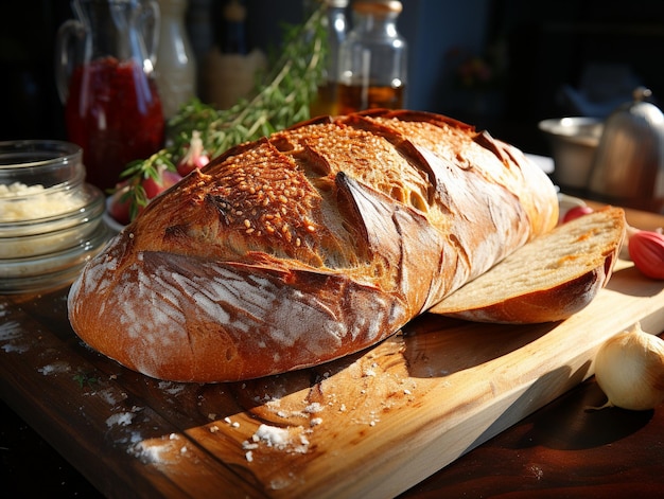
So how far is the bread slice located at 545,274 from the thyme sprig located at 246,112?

28.9 centimetres

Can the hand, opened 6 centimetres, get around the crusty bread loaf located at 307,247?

no

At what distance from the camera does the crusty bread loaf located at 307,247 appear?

51.3 centimetres

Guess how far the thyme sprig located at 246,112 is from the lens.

74.8 centimetres

